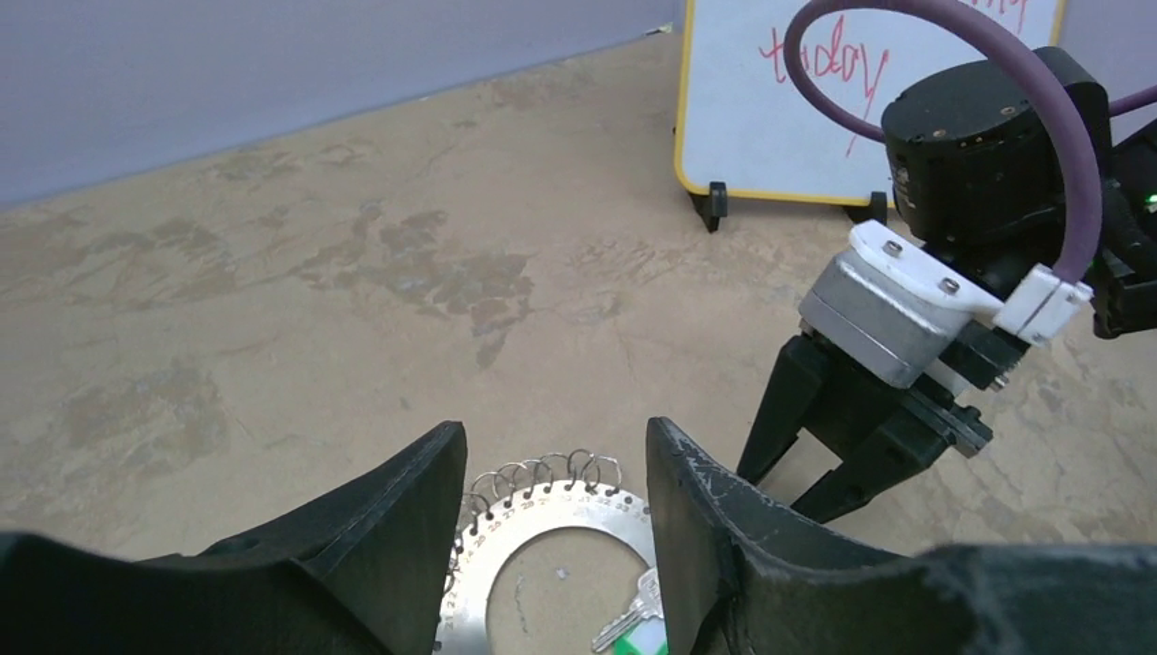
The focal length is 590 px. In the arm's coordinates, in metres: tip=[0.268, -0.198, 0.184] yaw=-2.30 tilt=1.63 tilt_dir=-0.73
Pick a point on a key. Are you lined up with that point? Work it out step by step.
Key: pixel (644, 607)
Going straight down, the gripper lands at: (537, 653)
Offset right in the image: about 0.051 m
Offset up in the image: about 0.021 m
Image right, in the arm's axes = (cos(yaw), sin(yaw)) = (cos(-2.30), sin(-2.30)) = (-0.666, -0.746)
Image up, in the arm's axes = (-sin(yaw), cos(yaw)) = (0.746, -0.666)
Move = offset right * image right + offset up * image up = 0.051 * (-0.666, -0.746) + 0.021 * (0.746, -0.666) = (-0.018, -0.052) m
Target = tip + move = (0.268, -0.198) + (-0.018, -0.052) = (0.250, -0.250) m
Length of the move = sqrt((-0.018)^2 + (-0.052)^2) = 0.055 m
Lined up (within 0.02 m)? 0.055 >= 0.02, so no
